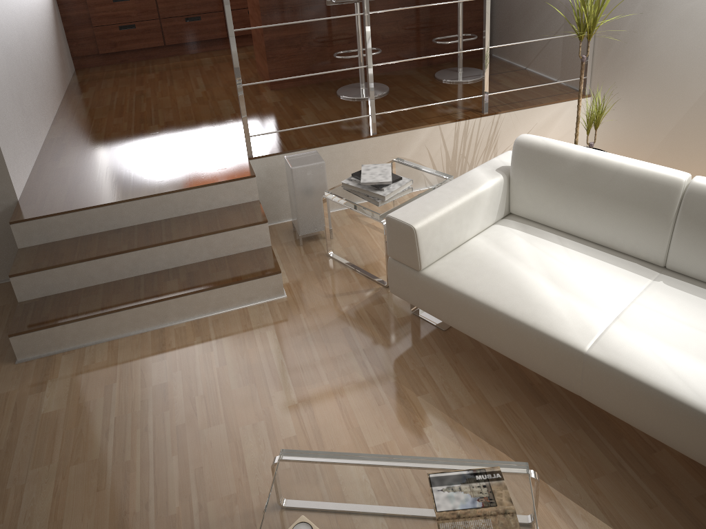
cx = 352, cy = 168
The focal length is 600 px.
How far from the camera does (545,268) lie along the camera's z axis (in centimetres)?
233

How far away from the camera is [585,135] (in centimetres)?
413

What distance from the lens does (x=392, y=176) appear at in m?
3.00

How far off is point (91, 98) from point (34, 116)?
1009 millimetres

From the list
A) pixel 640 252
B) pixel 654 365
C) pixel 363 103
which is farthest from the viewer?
pixel 363 103

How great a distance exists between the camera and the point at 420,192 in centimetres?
301

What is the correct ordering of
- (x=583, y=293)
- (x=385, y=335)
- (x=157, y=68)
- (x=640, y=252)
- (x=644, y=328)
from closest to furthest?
(x=644, y=328) → (x=583, y=293) → (x=640, y=252) → (x=385, y=335) → (x=157, y=68)

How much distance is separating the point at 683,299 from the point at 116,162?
2951 mm

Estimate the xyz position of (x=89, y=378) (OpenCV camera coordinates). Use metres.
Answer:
(-1.11, 0.89, 2.54)

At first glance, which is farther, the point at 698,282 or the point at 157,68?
the point at 157,68

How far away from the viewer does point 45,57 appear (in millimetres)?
4535

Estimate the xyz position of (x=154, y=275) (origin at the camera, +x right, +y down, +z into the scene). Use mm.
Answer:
(-967, 527, 2944)

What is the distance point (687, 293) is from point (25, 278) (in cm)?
278

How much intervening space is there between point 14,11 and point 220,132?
1524 millimetres

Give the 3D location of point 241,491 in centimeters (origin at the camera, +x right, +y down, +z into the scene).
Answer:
(-37, 107, 199)

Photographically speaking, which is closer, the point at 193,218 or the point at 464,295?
the point at 464,295

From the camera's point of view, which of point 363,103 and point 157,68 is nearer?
point 363,103

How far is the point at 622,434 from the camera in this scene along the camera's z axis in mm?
2092

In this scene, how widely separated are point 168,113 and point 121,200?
1389mm

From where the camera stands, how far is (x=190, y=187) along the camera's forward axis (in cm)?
313

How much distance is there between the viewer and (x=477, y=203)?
2.59 metres

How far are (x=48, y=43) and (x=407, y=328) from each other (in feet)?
12.3

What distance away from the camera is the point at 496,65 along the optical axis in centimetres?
484
